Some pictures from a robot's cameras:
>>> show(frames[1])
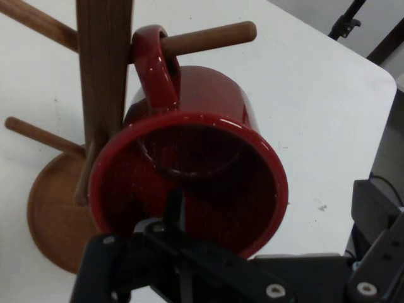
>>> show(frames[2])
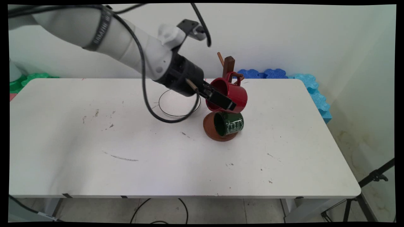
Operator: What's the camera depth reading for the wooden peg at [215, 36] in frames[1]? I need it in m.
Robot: ~0.171 meters
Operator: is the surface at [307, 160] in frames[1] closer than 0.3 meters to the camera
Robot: no
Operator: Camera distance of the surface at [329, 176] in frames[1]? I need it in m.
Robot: ~0.512 meters
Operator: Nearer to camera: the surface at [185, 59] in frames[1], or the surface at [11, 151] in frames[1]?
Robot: the surface at [11, 151] in frames[1]
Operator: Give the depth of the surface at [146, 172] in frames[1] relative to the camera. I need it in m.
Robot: ~0.269 meters
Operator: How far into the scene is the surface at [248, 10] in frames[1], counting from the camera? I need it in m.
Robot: ~0.613 meters
